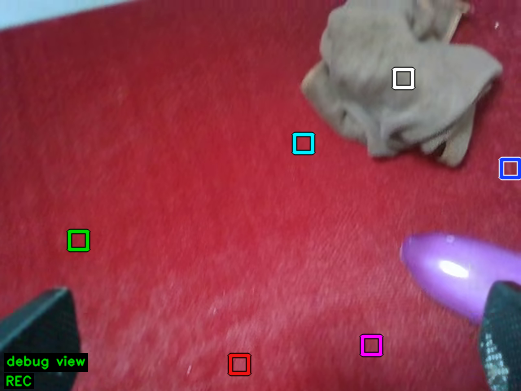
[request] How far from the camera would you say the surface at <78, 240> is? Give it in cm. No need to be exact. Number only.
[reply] 30
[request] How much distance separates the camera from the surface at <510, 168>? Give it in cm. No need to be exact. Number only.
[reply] 33
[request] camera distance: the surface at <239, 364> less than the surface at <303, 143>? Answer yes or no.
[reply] Yes
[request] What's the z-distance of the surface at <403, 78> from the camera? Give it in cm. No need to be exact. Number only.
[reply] 30
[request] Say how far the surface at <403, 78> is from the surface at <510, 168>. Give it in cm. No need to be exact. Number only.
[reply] 10
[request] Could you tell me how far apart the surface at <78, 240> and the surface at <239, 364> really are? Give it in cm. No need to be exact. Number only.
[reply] 12
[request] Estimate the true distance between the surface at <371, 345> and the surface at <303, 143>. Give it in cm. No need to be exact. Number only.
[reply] 13
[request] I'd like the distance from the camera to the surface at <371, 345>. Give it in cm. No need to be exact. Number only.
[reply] 28
